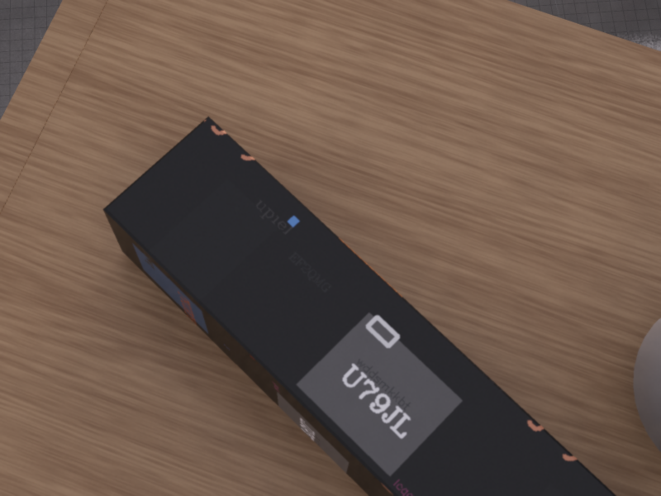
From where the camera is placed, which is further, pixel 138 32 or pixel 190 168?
pixel 138 32

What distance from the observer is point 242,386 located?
372mm

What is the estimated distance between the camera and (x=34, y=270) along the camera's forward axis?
38.4 cm

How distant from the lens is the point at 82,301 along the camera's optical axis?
0.381 metres

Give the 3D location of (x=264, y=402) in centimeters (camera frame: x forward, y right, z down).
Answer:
(37.1, -2.1, 5.0)

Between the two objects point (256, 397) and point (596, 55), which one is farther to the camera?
point (596, 55)

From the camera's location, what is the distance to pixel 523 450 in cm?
32.6

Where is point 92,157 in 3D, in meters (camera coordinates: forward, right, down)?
(0.398, -0.082, -0.031)

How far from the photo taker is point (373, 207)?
1.292ft

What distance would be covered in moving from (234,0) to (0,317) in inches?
5.55

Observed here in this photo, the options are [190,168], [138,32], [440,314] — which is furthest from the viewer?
[138,32]

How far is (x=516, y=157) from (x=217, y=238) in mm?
117

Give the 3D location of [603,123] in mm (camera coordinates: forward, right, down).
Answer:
(406, 97, -44)

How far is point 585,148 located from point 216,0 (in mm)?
143

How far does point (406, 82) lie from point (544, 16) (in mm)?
58

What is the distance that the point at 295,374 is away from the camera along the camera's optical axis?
332 mm

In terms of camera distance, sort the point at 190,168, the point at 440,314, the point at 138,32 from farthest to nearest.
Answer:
1. the point at 138,32
2. the point at 440,314
3. the point at 190,168

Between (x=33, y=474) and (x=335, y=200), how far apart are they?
0.438 ft

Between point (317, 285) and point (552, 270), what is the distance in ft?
0.301

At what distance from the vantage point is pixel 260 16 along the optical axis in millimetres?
417

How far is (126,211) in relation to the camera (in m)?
0.347

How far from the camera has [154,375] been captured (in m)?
0.373

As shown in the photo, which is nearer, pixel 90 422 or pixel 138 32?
pixel 90 422
